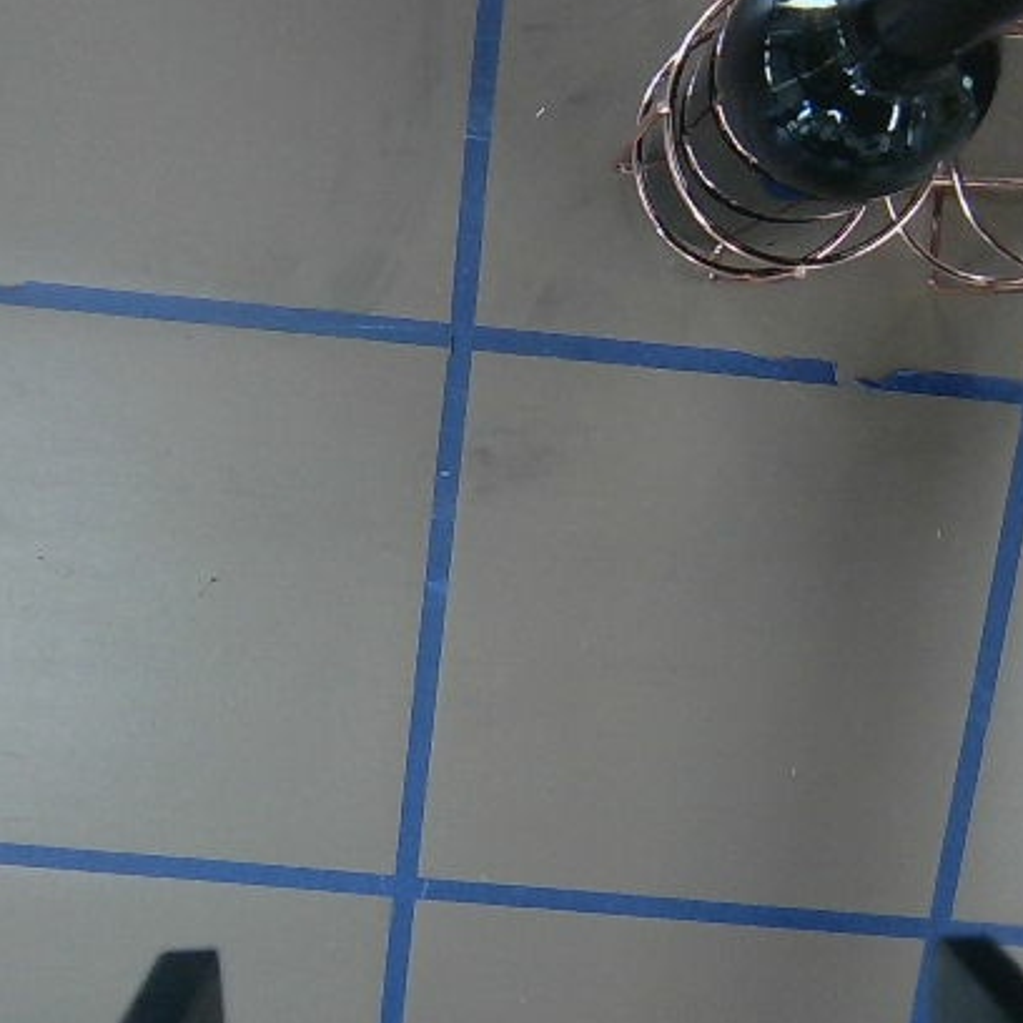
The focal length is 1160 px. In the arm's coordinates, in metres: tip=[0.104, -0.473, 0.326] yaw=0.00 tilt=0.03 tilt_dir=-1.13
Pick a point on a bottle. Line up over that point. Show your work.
Bottle: pixel (858, 51)
Spot straight below the gripper: (503, 586)
Gap right in the picture ≈ 0.081 m
Gap up in the picture ≈ 0.159 m
Picture right, in the arm's axes = (cos(yaw), sin(yaw)) = (cos(0.00), sin(0.00)) = (1.000, 0.000)
Picture up, in the arm's axes = (-sin(yaw), cos(yaw)) = (0.000, 1.000)
Move = gap right × picture right + gap up × picture up = 0.081 × (1.000, 0.000) + 0.159 × (0.000, 1.000) = (0.081, 0.159) m
Target = tip + move = (0.104, -0.473) + (0.081, 0.159) = (0.185, -0.314) m
Distance to move = √(0.081² + 0.159²) = 0.178 m
Lined up before moving (within 0.02 m)? 0.178 ≥ 0.02, so no
